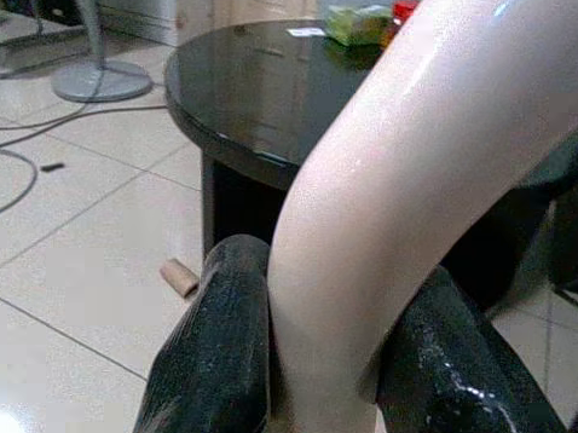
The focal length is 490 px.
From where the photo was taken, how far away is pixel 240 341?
60 mm

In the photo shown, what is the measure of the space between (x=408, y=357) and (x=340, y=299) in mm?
12

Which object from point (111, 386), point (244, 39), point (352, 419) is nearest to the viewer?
point (352, 419)

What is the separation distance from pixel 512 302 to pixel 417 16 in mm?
1053

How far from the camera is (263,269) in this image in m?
0.08

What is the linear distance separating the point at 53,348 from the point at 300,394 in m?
0.89

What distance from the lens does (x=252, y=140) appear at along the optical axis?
0.67m

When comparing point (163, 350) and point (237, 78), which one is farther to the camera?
point (237, 78)

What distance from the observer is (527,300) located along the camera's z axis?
101.0 cm

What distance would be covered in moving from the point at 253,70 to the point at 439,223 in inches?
34.12

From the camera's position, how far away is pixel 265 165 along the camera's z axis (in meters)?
0.64

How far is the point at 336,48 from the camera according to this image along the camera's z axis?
101.1 centimetres

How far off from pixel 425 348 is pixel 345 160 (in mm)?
26

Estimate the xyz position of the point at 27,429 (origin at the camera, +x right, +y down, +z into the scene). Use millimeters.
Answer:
(-398, 324, 729)

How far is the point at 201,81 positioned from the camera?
82.8 cm

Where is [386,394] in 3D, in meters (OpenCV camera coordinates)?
(0.014, 0.026, 0.073)

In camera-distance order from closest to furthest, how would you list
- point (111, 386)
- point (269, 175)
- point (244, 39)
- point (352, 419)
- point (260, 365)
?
1. point (260, 365)
2. point (352, 419)
3. point (269, 175)
4. point (111, 386)
5. point (244, 39)

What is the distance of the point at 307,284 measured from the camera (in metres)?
0.07

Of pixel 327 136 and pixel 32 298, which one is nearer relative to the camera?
pixel 327 136

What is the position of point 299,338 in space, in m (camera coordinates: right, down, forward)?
(0.001, 0.017, 0.070)

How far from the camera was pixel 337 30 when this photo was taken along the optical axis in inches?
40.76
